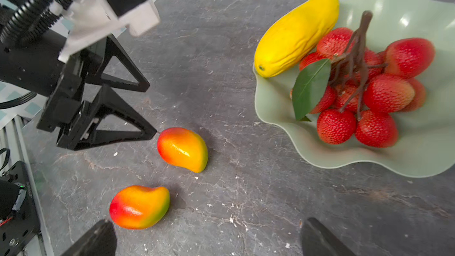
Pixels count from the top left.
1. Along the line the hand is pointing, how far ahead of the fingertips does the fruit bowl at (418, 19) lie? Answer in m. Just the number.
0.210
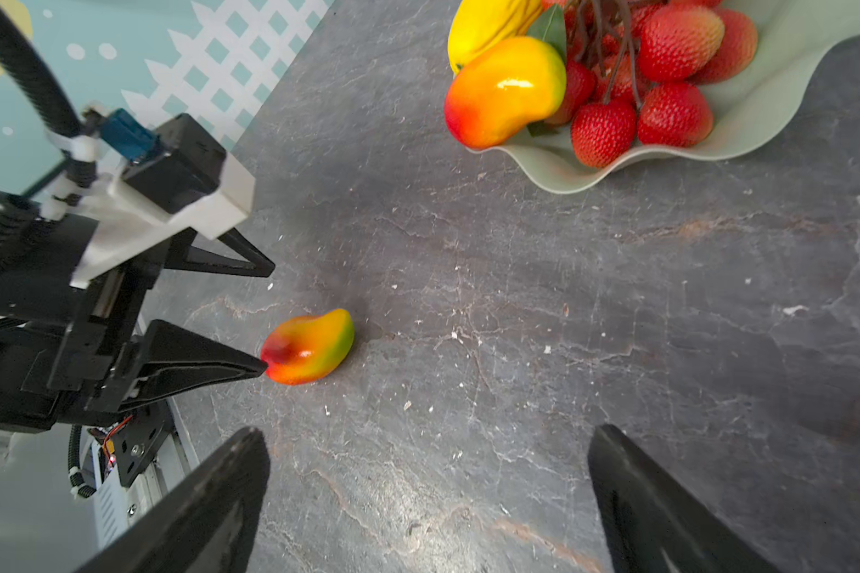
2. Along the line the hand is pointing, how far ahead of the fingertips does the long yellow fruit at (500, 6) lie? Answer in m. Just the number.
0.224
